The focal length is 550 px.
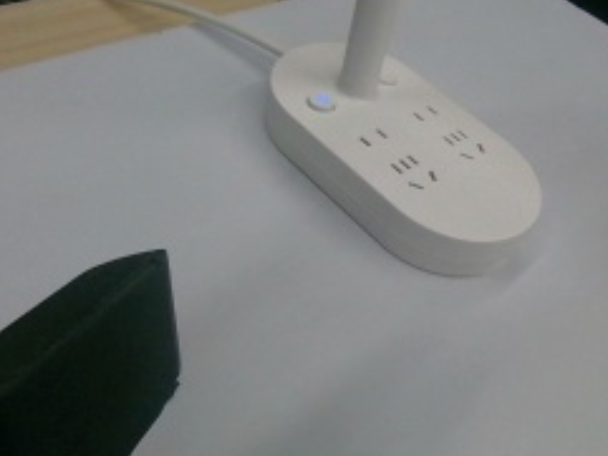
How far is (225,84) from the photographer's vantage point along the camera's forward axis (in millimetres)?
357

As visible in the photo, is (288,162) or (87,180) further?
(288,162)

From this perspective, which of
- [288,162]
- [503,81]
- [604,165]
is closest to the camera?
[288,162]

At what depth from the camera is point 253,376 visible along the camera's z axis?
0.23 m

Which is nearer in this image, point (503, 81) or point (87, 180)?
point (87, 180)

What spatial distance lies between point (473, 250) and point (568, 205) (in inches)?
4.45

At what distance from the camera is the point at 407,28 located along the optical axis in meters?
0.44

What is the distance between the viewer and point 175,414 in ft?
0.72

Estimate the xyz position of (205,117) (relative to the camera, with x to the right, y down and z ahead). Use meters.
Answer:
(-0.056, -0.065, 0.335)

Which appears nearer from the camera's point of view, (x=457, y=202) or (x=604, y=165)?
(x=457, y=202)

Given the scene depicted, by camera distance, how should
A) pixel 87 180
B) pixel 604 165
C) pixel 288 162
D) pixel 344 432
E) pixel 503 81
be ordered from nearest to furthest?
pixel 344 432 → pixel 87 180 → pixel 288 162 → pixel 604 165 → pixel 503 81

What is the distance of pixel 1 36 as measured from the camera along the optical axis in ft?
1.28

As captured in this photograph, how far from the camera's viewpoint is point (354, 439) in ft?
0.72

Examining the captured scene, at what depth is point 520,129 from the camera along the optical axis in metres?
0.37

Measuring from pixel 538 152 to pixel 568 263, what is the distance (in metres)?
0.10

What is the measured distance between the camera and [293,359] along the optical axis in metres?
0.24

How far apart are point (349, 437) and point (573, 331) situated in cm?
13.4

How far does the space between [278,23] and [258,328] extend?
25.8 centimetres

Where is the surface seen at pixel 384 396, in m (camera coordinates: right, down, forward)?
(0.035, 0.073, 0.233)

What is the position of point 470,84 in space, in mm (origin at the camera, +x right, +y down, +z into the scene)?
(126, -109, 402)

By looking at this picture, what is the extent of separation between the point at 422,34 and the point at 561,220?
0.670 feet

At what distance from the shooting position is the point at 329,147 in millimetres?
286

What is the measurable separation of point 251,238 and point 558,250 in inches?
6.92
